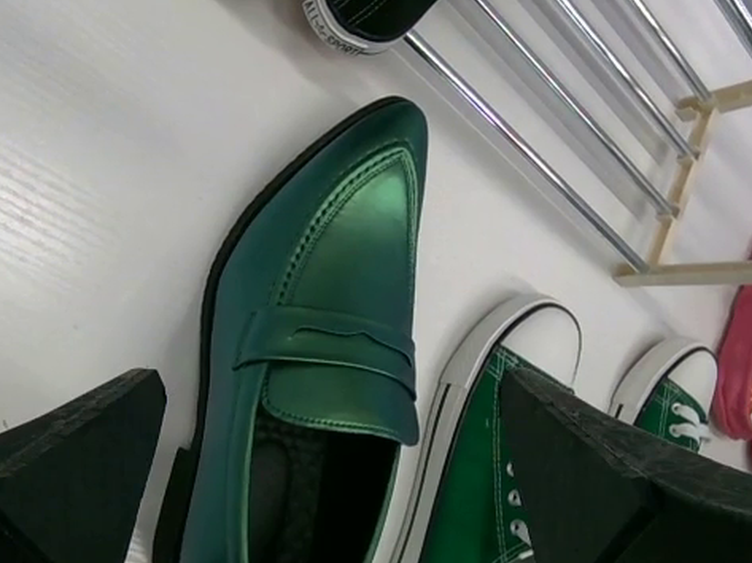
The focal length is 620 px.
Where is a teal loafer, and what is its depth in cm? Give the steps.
Position in the image: (280, 487)
Opposite edges: (201, 360), (414, 403)
Size in pixels = √((414 - 201)² + (403 - 360)²) = 217 px
Physical size ≈ 11.5 cm
Distance from the camera = focal length × physical size / size in pixels = 620 × 11.5 / 217 = 32.9 cm
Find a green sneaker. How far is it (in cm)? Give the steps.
Position in the image: (665, 393)
Opposite edges: (630, 369), (710, 403)
Size in pixels = √((710 - 630)² + (403 - 369)²) = 87 px
Physical size ≈ 7.2 cm
Distance from the camera = focal length × physical size / size in pixels = 620 × 7.2 / 87 = 51.3 cm
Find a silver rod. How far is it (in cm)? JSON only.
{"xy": [517, 145], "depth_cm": 43.7}
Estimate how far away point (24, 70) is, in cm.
29.1
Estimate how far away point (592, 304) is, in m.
0.50
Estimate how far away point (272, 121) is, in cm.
35.5
